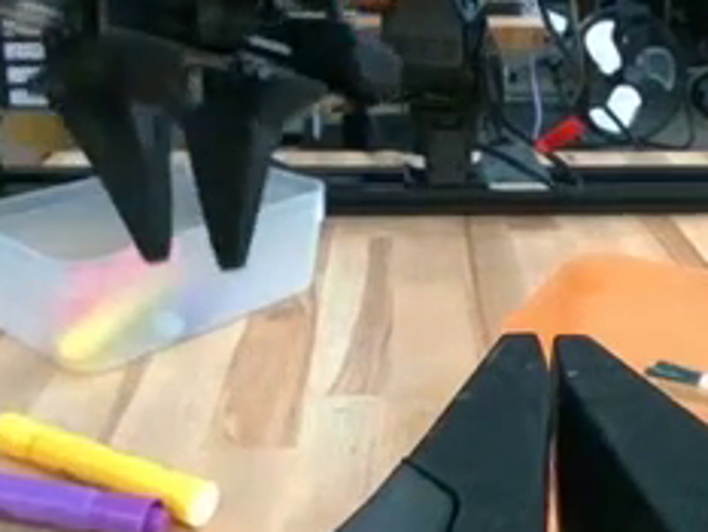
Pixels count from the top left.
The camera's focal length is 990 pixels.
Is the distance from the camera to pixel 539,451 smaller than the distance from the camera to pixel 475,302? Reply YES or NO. YES
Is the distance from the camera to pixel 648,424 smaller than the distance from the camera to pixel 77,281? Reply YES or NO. YES
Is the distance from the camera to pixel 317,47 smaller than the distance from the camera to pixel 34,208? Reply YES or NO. YES
